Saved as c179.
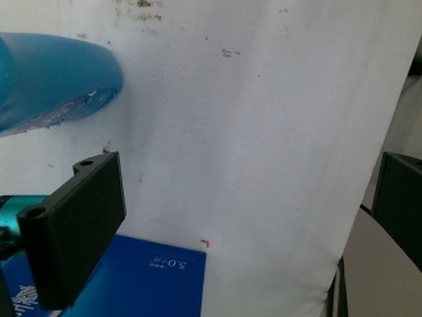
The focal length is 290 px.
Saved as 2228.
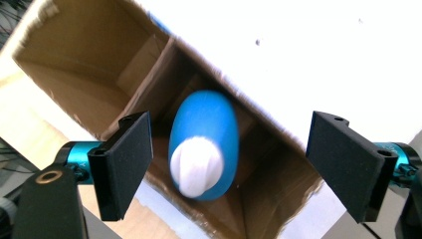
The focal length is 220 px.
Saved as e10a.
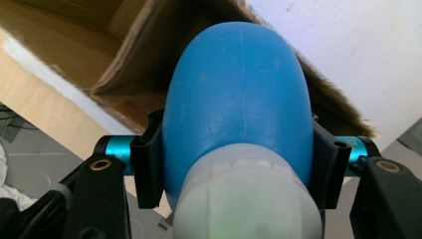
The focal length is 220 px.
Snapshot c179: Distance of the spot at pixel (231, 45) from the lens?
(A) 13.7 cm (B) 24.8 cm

(B)

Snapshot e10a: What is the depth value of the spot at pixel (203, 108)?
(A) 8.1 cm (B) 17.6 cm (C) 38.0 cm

(A)

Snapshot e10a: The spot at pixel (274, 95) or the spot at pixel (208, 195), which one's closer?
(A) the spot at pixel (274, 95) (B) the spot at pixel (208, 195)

(B)

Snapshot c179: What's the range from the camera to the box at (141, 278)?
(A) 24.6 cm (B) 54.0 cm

(A)

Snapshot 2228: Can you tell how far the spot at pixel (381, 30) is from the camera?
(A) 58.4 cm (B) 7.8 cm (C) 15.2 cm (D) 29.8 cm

(D)

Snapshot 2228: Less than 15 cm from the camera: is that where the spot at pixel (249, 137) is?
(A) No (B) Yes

(A)

